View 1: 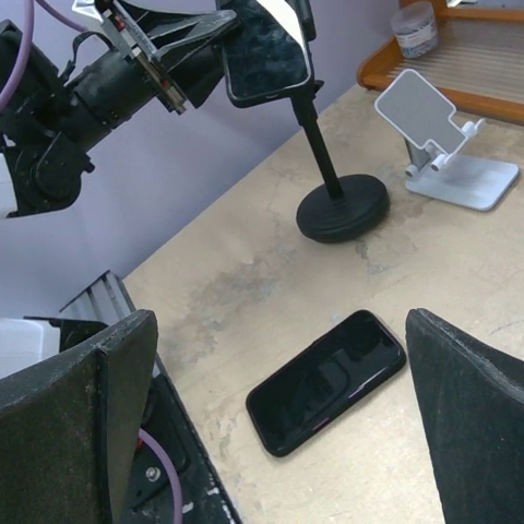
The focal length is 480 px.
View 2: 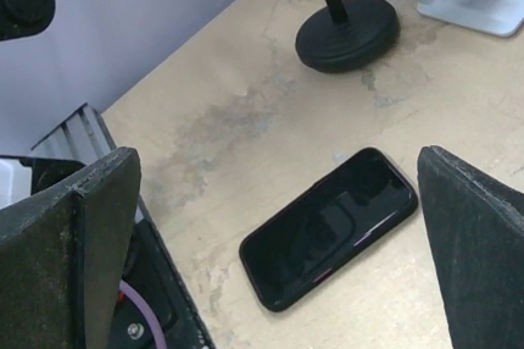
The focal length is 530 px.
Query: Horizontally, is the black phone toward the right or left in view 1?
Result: right
